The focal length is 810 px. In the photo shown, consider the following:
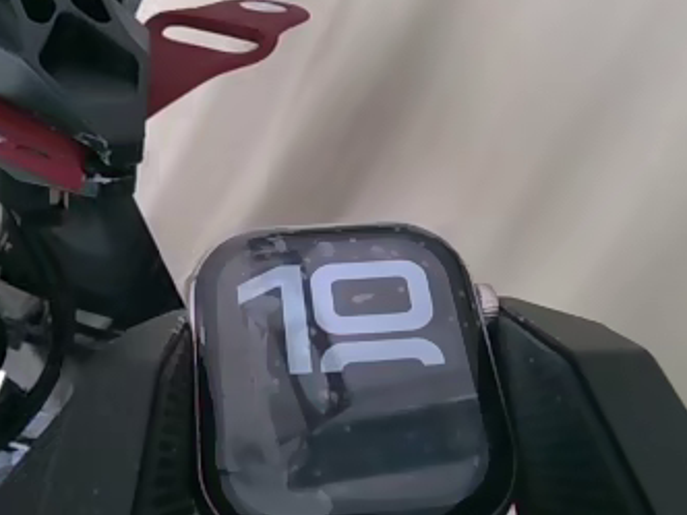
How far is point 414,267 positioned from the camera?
101 mm

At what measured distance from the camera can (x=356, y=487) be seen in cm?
8.3

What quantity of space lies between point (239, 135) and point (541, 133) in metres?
0.184

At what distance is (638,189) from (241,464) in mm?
122

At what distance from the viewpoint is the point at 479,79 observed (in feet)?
0.760

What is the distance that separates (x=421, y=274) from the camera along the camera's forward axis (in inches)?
3.95

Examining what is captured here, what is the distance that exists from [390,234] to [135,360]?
0.121 feet

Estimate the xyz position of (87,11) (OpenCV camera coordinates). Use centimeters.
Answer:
(-4.0, -3.9, 12.4)

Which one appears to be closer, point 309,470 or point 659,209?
point 309,470

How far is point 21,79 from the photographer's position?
11.4 cm

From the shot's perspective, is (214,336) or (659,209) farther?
(659,209)

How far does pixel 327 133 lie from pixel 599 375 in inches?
8.90

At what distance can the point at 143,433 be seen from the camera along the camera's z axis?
7.2cm

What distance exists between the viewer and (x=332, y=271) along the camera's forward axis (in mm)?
100

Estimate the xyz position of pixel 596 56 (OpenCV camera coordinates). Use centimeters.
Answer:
(5.9, -4.7, 19.8)

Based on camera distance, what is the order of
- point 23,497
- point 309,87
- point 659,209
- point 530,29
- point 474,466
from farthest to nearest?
point 309,87 → point 530,29 → point 659,209 → point 474,466 → point 23,497

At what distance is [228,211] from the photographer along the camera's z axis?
0.344 m

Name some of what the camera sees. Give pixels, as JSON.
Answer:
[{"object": "strap", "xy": [220, 29]}]
